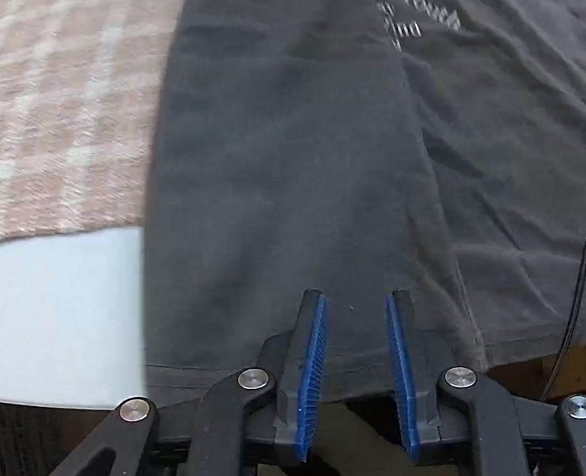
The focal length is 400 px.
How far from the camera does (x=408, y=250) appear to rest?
0.502 ft

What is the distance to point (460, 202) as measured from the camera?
165 mm

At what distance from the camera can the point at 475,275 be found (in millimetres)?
156

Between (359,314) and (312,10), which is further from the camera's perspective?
(312,10)

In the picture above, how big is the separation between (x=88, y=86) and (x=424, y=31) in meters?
0.186

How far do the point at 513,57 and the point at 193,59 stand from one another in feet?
0.608

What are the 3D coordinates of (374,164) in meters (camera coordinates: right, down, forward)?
(0.034, -0.031, 0.162)

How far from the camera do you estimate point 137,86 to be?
0.562 feet

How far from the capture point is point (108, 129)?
0.539 feet

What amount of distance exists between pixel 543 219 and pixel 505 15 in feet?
0.489

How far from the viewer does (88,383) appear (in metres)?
0.134

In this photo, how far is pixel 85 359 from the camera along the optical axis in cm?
13.7

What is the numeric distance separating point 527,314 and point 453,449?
4.48 inches

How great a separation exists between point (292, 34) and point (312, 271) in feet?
0.396

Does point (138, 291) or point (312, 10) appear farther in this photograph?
point (312, 10)

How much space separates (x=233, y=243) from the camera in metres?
0.148

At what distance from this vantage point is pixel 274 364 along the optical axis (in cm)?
8.8

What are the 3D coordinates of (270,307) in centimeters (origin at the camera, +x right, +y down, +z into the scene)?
(-0.9, 2.6, 14.4)

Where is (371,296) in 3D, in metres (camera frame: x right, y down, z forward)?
(0.029, 0.023, 0.148)

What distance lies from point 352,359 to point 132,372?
8.4 centimetres

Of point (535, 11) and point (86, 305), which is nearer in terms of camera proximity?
point (86, 305)
